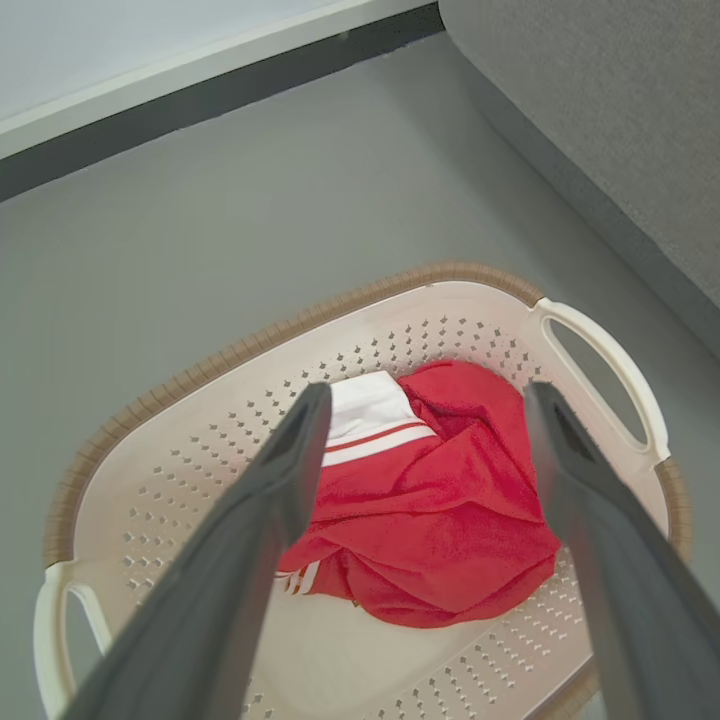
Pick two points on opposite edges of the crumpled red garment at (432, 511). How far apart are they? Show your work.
Physical size ≈ 19.3 cm
Edges: (399, 624), (476, 364)
Apparent size = √((476 − 399)² + (624 − 364)²) = 271 px
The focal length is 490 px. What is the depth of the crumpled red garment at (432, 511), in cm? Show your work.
Distance = focal length × physical size ÷ apparent size = 490 × 19.3 ÷ 271 = 34.9 cm
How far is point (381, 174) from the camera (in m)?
0.509
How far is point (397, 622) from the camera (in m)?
0.337
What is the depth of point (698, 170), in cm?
30.7
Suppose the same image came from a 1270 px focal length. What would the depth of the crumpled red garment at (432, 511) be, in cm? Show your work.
Distance = focal length × physical size ÷ apparent size = 1270 × 19.3 ÷ 271 = 90.4 cm
